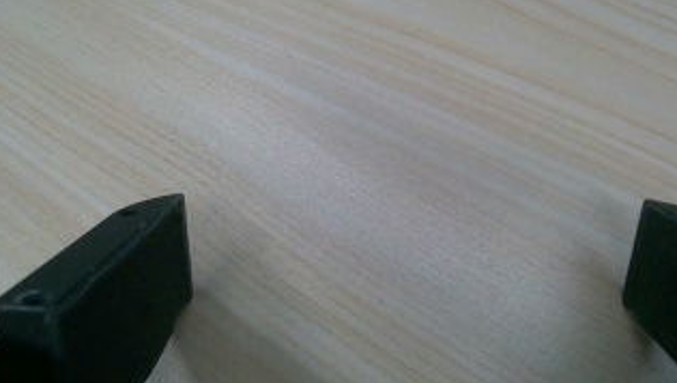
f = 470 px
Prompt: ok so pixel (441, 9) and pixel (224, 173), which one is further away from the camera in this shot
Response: pixel (441, 9)

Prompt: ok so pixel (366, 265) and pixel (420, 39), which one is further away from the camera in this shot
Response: pixel (420, 39)

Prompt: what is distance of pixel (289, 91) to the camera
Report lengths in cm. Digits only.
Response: 12.3

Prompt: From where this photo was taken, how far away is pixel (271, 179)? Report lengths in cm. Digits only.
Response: 11.2

